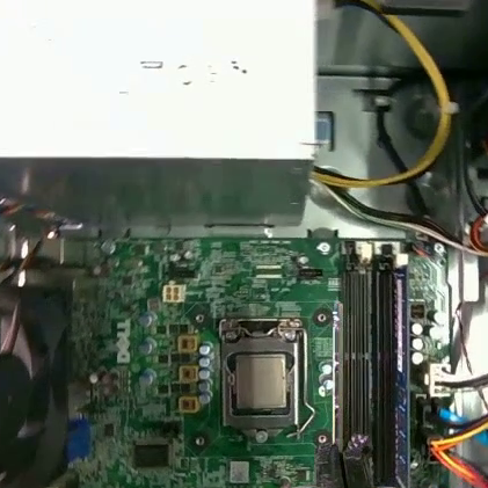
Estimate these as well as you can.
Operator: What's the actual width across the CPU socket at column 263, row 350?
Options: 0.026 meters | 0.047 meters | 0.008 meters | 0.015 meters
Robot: 0.047 meters
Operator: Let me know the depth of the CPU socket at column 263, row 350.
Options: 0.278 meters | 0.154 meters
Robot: 0.278 meters
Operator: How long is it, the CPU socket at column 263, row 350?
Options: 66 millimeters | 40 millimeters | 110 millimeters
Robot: 66 millimeters
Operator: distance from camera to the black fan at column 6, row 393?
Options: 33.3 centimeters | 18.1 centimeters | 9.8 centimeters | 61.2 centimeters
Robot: 18.1 centimeters
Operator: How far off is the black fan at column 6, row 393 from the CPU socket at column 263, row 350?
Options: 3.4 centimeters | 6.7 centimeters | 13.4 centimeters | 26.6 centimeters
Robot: 13.4 centimeters
